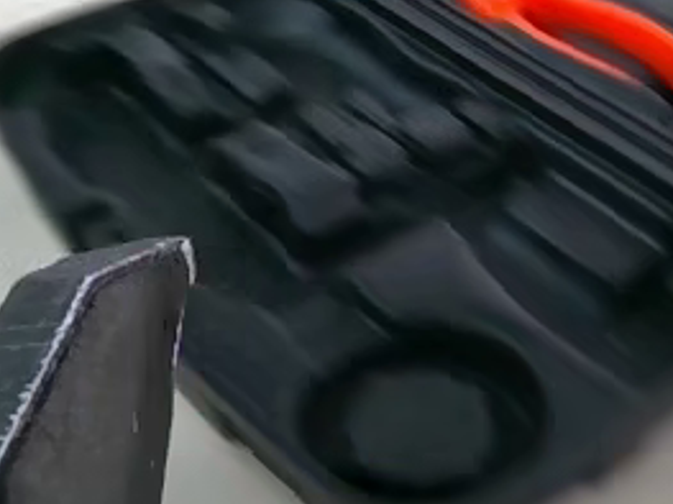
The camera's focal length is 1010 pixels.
The spot at pixel (395, 344) is at a depth of 24.8cm.
The spot at pixel (26, 44) is at a depth of 34.9cm.
The spot at pixel (426, 88) is at a depth of 33.5cm.
